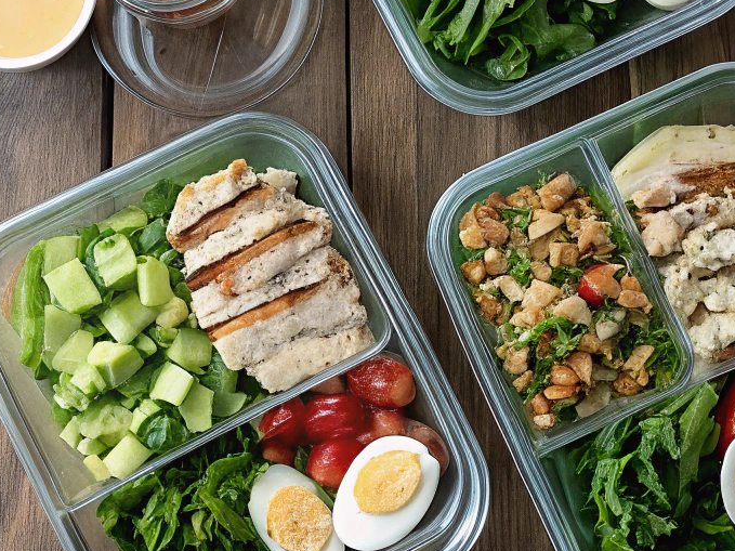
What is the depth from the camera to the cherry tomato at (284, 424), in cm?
76.3
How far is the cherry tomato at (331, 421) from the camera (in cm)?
76.5
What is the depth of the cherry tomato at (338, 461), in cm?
76.1
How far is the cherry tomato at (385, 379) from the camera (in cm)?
76.5
